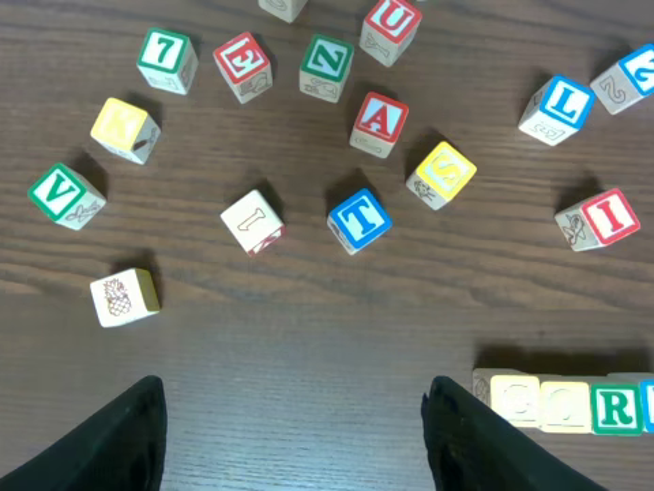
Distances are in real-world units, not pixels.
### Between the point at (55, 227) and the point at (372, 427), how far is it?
26.4 cm

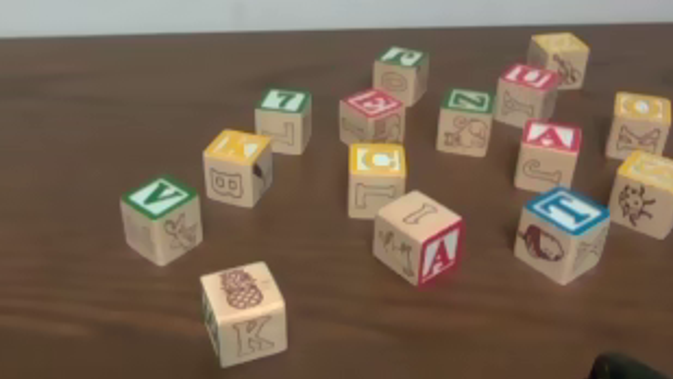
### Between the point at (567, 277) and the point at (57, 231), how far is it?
26.3 cm

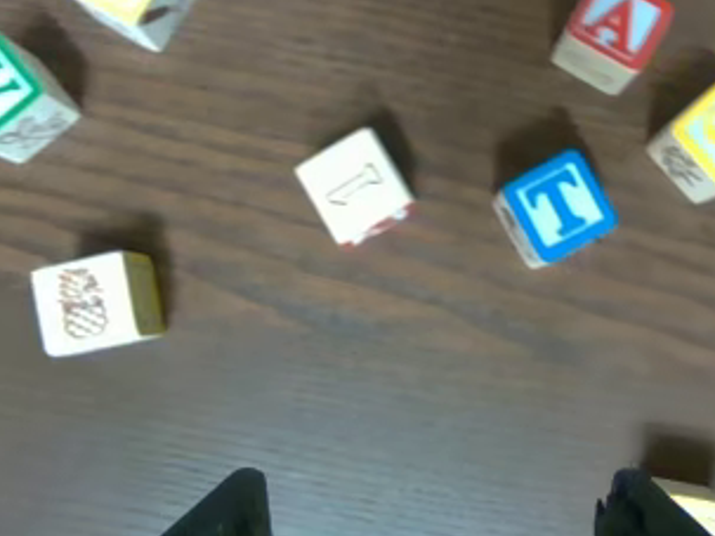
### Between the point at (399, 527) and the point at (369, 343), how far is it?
6.8 cm

